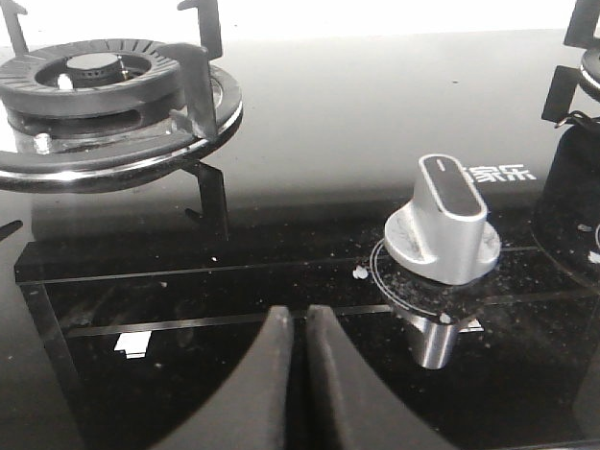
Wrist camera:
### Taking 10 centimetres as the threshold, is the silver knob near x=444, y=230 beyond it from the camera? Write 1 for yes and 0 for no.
1

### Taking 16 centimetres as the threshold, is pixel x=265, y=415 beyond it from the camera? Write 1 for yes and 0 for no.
0

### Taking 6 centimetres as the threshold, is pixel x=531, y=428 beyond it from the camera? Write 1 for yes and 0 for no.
1

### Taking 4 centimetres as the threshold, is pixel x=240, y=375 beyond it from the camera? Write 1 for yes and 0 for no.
1

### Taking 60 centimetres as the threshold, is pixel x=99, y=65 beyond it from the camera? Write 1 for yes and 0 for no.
0

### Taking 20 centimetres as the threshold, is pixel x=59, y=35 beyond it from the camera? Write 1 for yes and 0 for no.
1

